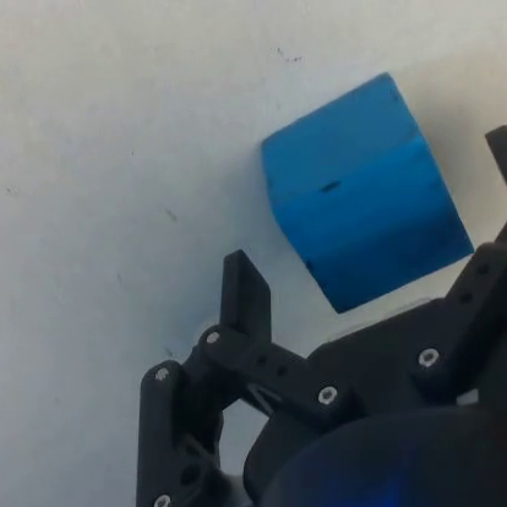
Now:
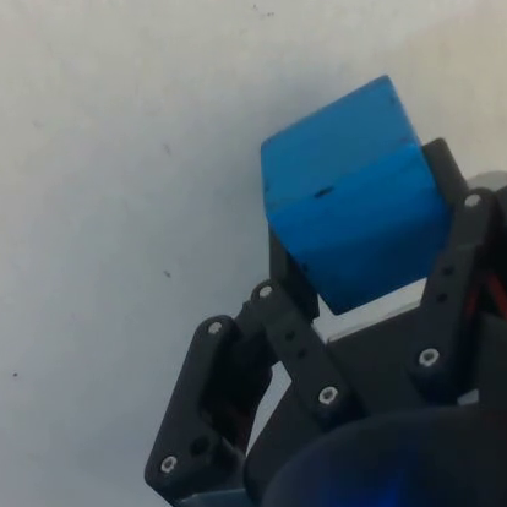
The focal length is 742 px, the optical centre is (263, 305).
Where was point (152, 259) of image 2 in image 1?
[151, 337]
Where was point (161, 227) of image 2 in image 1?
[162, 302]
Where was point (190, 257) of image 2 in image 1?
[196, 334]
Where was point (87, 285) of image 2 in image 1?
[74, 368]
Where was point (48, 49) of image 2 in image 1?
[24, 106]
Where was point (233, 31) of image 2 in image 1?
[252, 81]
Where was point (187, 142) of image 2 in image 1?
[195, 208]
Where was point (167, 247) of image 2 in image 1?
[169, 324]
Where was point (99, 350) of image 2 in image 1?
[89, 436]
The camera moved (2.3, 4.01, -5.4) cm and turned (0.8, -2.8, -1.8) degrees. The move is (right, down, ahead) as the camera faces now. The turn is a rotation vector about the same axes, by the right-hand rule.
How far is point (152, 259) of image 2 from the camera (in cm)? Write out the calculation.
Match in image 1: (151, 337)
Lens distortion: small
With the camera's turn undone = (151, 337) rotated by (-0.8, 2.8, 1.8) degrees = (187, 344)
Shift in y = 344 - 259 = 85 px
Pixels from centre = 344 - 305 = 39 px
Depth = (focal length * move down - pixels from centre * move ahead) / shift = (742 * 4.01 - 39 * (-5.4)) / 85 = (2975.42 - (-210.6)) / 85 = 3186.02 / 85 = 37.5 cm
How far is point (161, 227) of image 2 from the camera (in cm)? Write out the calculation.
Match in image 1: (162, 302)
Lens distortion: small
With the camera's turn undone = (162, 302) rotated by (-0.8, 2.8, 1.8) degrees = (199, 310)
Shift in y = 310 - 227 = 83 px
Pixels from centre = 310 - 305 = 5 px
Depth = (focal length * move down - pixels from centre * move ahead) / shift = (742 * 4.01 - 5 * (-5.4)) / 83 = (2975.42 - (-27)) / 83 = 3002.42 / 83 = 36.2 cm
